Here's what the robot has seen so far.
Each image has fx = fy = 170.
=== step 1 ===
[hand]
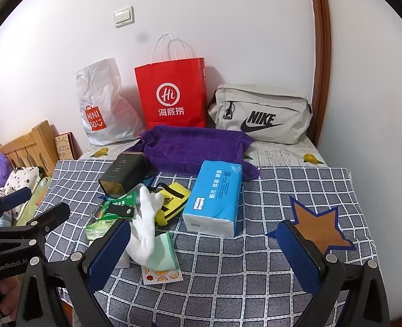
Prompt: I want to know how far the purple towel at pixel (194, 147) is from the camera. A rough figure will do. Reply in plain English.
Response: Its depth is about 0.55 metres.

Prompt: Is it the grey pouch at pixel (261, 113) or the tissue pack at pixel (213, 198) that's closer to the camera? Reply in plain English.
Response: Closer: the tissue pack

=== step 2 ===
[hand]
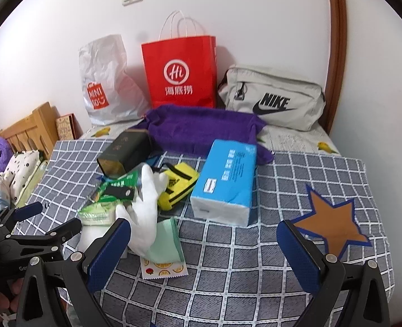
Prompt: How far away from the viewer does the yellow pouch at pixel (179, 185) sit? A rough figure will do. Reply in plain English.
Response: It's 0.31 metres away.

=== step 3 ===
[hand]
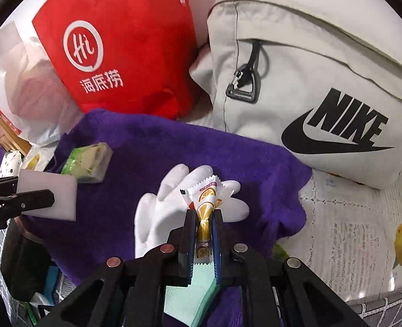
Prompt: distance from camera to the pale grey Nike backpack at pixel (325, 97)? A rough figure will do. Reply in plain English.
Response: Estimated at 0.12 metres.

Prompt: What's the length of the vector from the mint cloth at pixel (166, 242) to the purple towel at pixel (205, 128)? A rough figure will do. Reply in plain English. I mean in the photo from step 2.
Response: About 0.35 metres.

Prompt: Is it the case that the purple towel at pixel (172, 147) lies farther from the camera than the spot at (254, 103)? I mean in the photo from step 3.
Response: yes

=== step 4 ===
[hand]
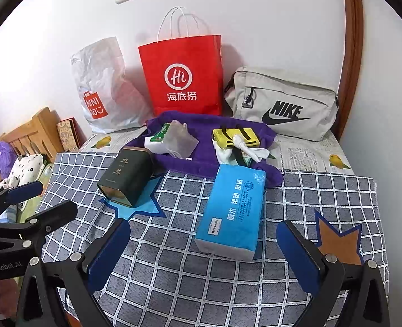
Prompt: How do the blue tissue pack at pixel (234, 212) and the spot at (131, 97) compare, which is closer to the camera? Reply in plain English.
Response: The nearer one is the blue tissue pack at pixel (234, 212).

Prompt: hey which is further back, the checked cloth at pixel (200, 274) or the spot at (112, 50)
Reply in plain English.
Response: The spot at (112, 50) is further.

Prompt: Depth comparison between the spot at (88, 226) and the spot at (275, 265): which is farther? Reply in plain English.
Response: I'd go with the spot at (88, 226).

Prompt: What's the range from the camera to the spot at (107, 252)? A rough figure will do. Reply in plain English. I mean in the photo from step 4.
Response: The camera is 0.07 metres from the spot at (107, 252).

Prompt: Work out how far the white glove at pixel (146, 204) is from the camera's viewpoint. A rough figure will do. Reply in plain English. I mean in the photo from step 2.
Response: It's about 0.25 metres away.

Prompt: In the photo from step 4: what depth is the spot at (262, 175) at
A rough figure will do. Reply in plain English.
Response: 0.30 metres from the camera.

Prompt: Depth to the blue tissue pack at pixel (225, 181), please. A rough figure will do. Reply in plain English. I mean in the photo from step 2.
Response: It's about 0.26 metres away.

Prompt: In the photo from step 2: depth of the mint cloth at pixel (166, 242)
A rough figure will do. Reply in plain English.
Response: It's 0.23 metres away.

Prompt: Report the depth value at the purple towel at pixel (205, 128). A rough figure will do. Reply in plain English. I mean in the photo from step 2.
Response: Maybe 0.50 metres.

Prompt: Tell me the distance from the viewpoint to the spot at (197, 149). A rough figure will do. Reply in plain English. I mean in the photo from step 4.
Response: Roughly 0.45 metres.

